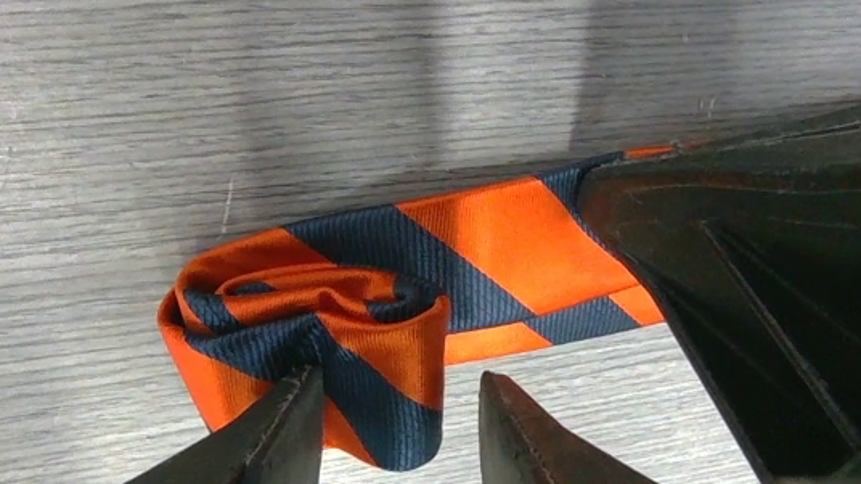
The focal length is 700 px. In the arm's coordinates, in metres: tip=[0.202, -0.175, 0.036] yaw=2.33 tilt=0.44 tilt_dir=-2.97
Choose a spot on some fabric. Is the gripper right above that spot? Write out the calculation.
Fabric: at (392, 290)
Spot straight below the gripper: (397, 384)
Gap right in the picture: about 0.000 m
Gap up in the picture: about 0.019 m
Picture right, in the arm's axes = (cos(yaw), sin(yaw)) = (cos(2.33), sin(2.33)) = (-0.688, 0.725)
Picture up, in the arm's axes = (-sin(yaw), cos(yaw)) = (-0.725, -0.688)
Move = gap right * picture right + gap up * picture up = 0.000 * (-0.688, 0.725) + 0.019 * (-0.725, -0.688) = (-0.014, -0.013) m
Target = tip + move = (0.202, -0.175) + (-0.014, -0.013) = (0.188, -0.188) m
Length of the move = sqrt((-0.014)^2 + (-0.013)^2) = 0.019 m
Lined up (within 0.02 m)? 0.019 < 0.02, so yes
